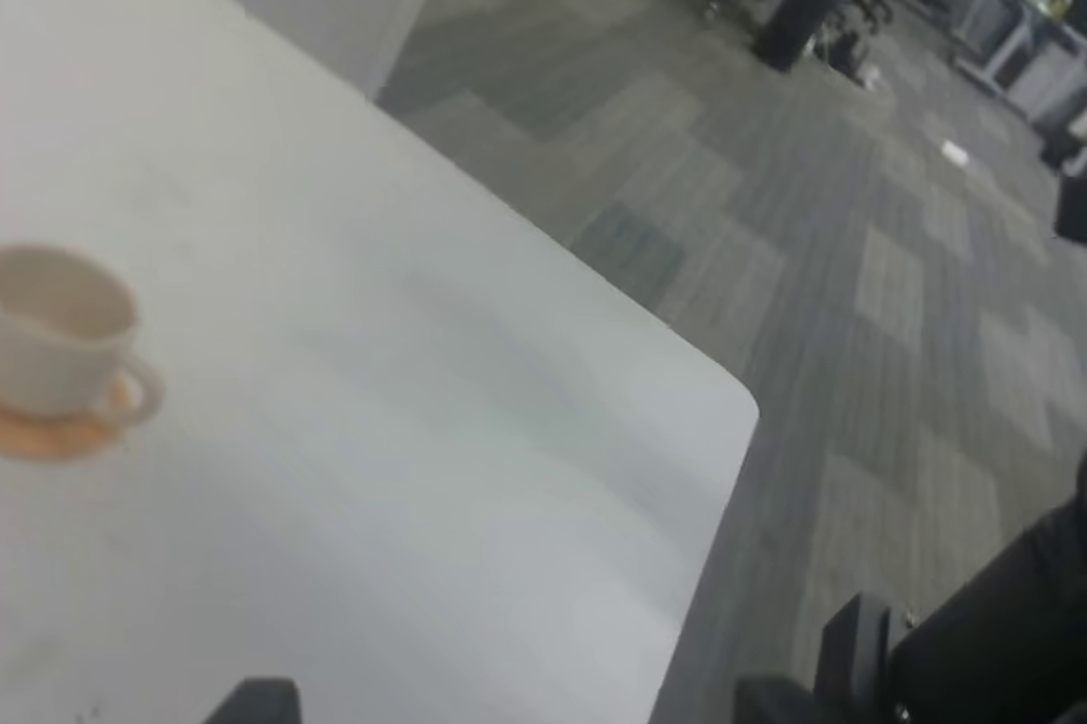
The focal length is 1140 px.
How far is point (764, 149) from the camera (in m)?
3.62
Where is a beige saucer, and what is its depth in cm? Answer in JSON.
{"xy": [27, 437], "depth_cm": 38.7}
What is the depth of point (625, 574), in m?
0.51
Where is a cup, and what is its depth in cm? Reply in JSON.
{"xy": [44, 324], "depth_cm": 40.7}
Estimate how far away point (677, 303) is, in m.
2.47
